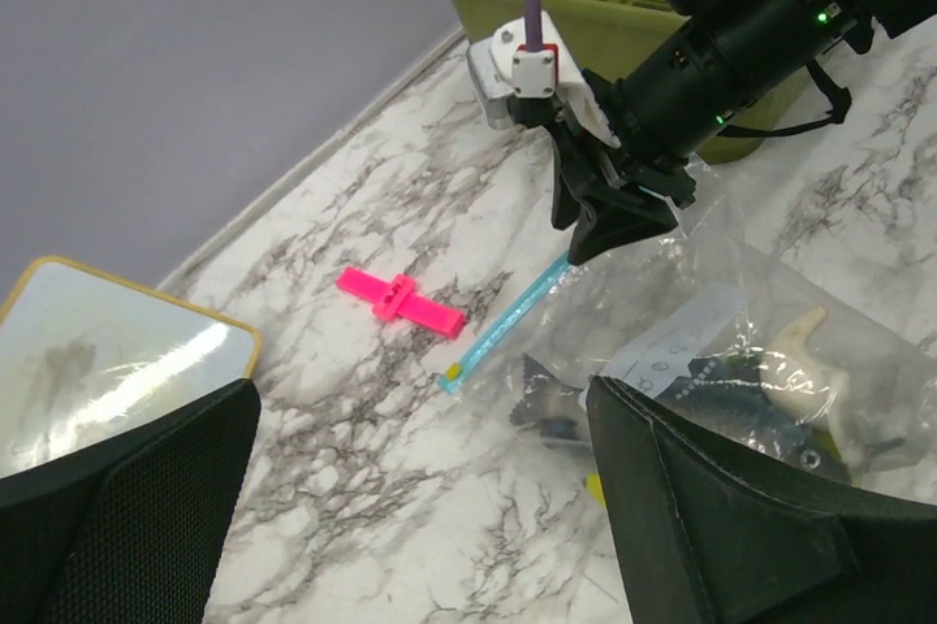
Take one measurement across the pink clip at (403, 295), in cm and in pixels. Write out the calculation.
Physical span ~ 4.4 cm
Edges: (392, 319), (412, 279)
Span in pixels = sqrt((412 - 392)**2 + (319 - 279)**2) = 45 px
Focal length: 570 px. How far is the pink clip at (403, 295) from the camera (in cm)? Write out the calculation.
Depth = focal length * physical span / span in pixels = 570 * 4.4 / 45 = 55.7 cm
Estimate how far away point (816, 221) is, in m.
0.475
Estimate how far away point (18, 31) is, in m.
0.498
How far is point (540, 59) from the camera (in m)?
0.261
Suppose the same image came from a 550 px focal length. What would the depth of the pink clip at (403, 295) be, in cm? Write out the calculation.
Depth = focal length * physical span / span in pixels = 550 * 4.4 / 45 = 53.8 cm
